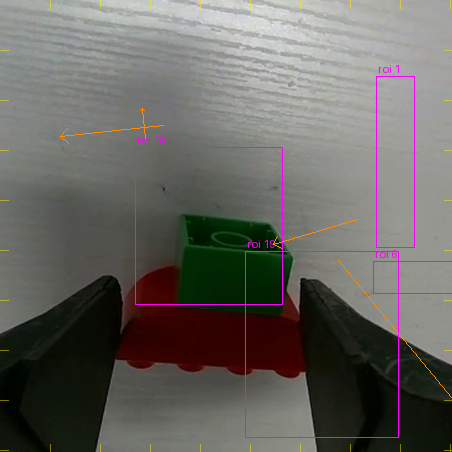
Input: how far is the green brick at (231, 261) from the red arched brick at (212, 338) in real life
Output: 0.025 m.
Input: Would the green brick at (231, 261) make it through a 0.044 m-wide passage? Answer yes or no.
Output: Yes.
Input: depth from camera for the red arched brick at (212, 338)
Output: 0.142 m.
